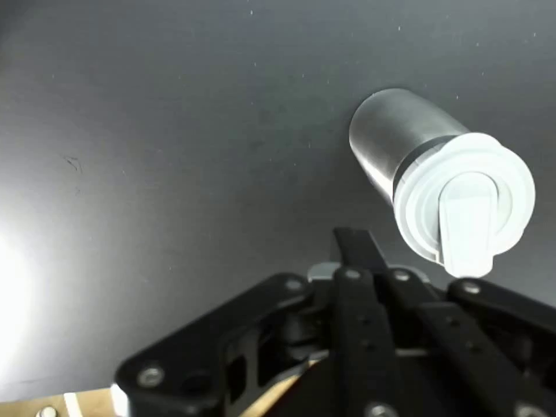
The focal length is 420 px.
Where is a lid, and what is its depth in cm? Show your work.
Location: (463, 198)
Endpoints: (424, 256), (504, 147)
Size in the image = sqrt((504 - 424)^2 + (256 - 147)^2) = 135 px
True size ≈ 8.6 cm
Depth = focal length * true size / size in the image = 420 * 8.6 / 135 = 26.8 cm
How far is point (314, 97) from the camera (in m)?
0.486
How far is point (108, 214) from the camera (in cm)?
55.2
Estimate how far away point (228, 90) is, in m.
0.486
